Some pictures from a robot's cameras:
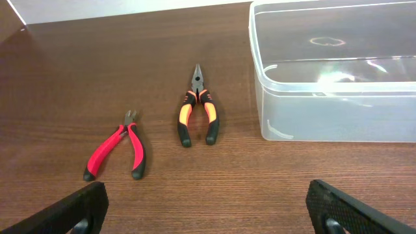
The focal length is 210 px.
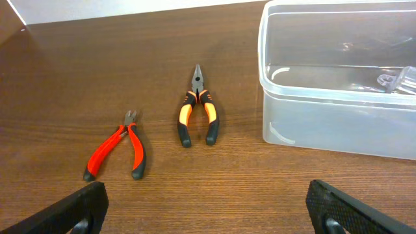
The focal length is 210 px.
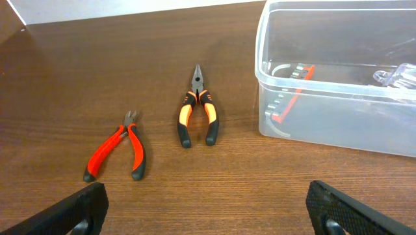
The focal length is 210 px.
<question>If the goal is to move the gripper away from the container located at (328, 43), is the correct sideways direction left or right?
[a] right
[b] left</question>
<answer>b</answer>
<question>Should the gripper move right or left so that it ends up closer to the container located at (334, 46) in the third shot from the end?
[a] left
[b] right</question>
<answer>b</answer>
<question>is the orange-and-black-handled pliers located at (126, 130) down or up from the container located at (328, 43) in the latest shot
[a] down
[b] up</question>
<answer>a</answer>
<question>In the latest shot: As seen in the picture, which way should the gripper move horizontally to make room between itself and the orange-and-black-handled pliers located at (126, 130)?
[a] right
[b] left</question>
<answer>a</answer>
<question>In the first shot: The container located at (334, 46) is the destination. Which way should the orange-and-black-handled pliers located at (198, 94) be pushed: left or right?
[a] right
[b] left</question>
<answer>a</answer>
